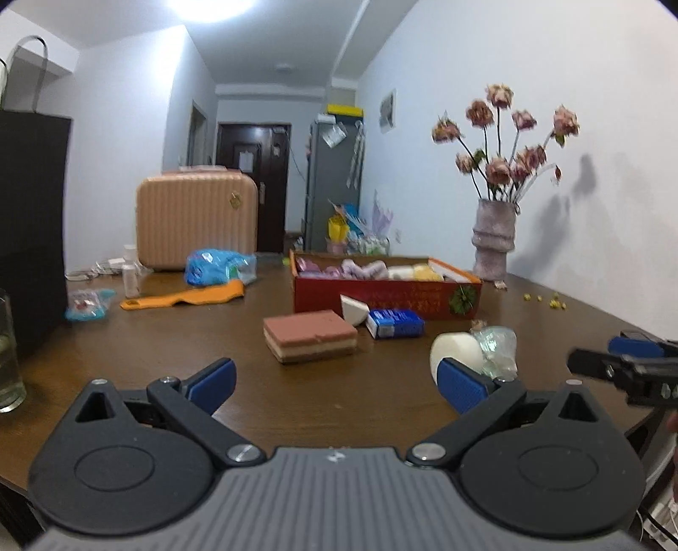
Assess if point (96, 94) is at a larger distance from the camera than the peach suitcase at (197, 225). Reply YES or NO.
Answer: YES.
the depth at the orange strap at (187, 297), in cm?
Answer: Approximately 53.2 centimetres.
Given 60 centimetres, is the layered brown sponge block at (309, 335) nearer the camera than that? Reply YES or NO.
Answer: YES.
What's the camera's distance to the red cardboard box at (386, 295), in cm?
Answer: Depth: 49.1 centimetres.
